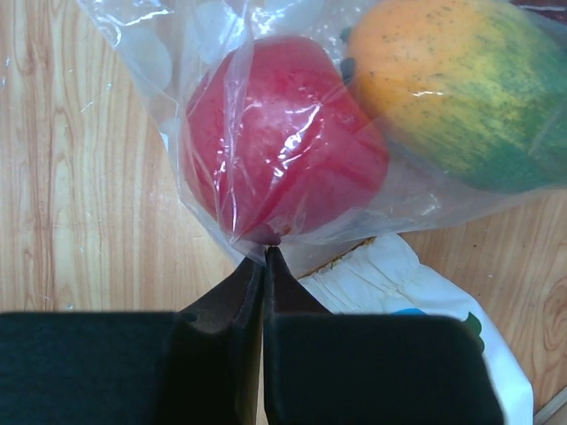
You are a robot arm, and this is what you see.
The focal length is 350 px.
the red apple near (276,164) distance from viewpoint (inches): 4.3
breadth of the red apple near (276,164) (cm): 6.4
